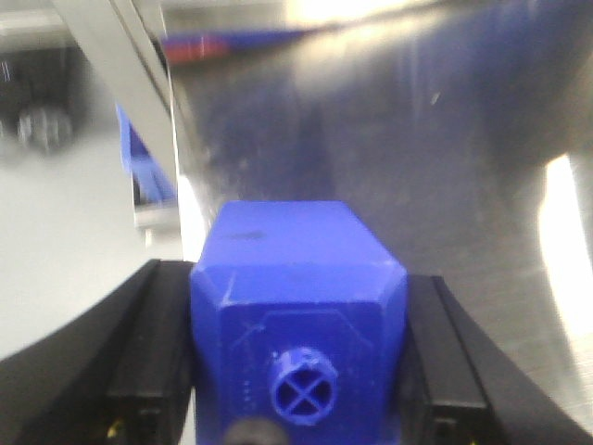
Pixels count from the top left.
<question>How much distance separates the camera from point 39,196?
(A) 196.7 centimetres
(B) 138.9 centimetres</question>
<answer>(B) 138.9 centimetres</answer>
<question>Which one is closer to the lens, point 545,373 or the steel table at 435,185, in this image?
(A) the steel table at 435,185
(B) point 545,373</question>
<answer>(B) point 545,373</answer>
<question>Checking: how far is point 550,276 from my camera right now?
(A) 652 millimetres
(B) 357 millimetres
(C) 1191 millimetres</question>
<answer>(B) 357 millimetres</answer>
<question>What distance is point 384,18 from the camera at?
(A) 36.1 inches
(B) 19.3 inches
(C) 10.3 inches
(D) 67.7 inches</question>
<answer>(B) 19.3 inches</answer>
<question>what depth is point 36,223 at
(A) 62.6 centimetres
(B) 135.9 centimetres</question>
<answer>(B) 135.9 centimetres</answer>
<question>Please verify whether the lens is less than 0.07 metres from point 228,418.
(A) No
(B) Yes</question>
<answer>(A) No</answer>
